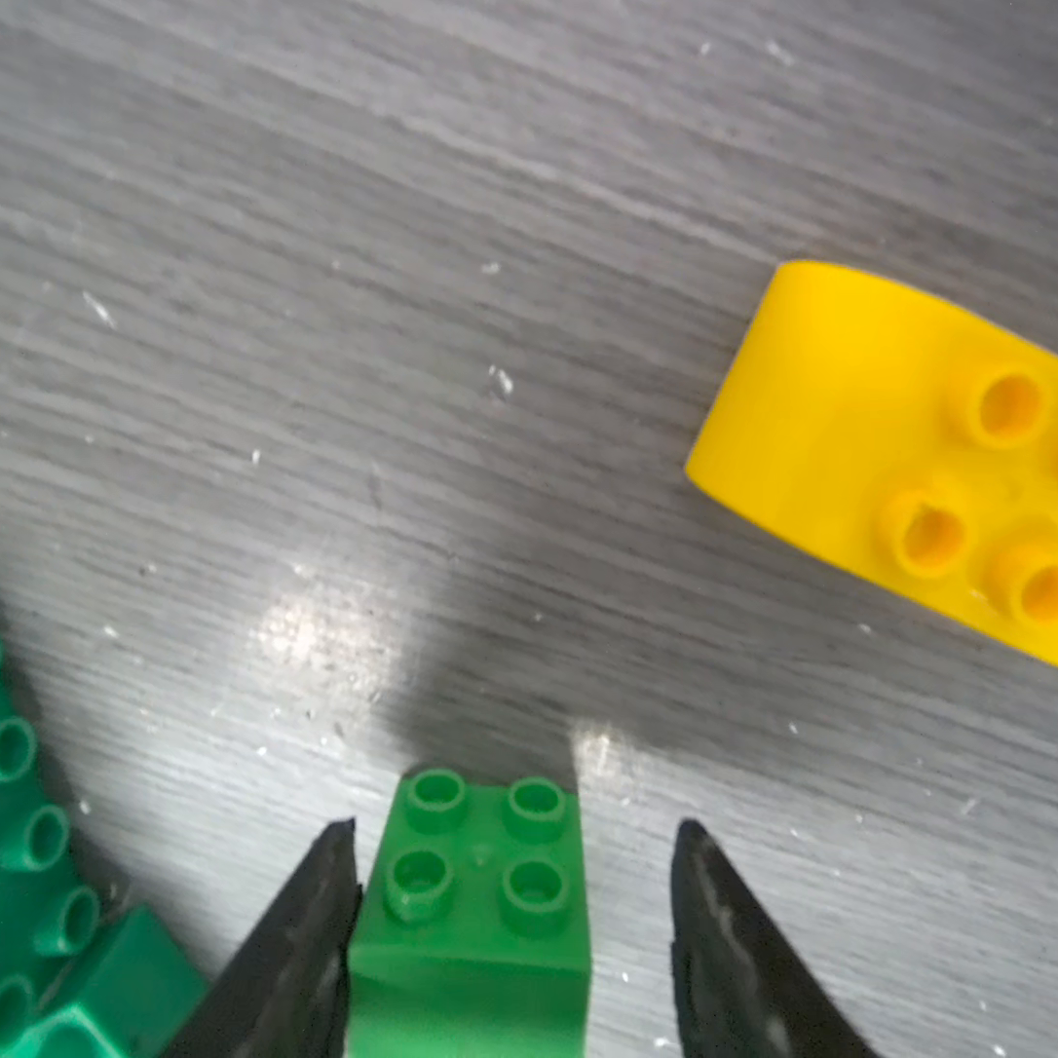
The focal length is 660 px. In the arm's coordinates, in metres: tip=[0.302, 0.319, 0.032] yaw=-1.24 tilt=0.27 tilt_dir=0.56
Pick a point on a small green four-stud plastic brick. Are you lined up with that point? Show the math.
Small green four-stud plastic brick: at (477, 899)
Spot straight below the gripper: (531, 852)
Error right in the image ≈ -0.007 m
Error up in the image ≈ 0.000 m
Image right, in the arm's axes = (cos(yaw), sin(yaw)) = (cos(-1.24), sin(-1.24)) = (0.325, -0.946)
Image up, in the arm's axes = (-sin(yaw), cos(yaw)) = (0.946, 0.325)
Move = error right × image right + error up × image up = -0.007 × (0.325, -0.946) + 0.000 × (0.946, 0.325) = (-0.002, 0.007) m
New position = tip + move = (0.302, 0.319) + (-0.002, 0.007) = (0.300, 0.326) m
Length of the move = √((-0.002)² + 0.007²) = 0.007 m
Lined up (within 0.02 m)? 0.007 < 0.02, so yes
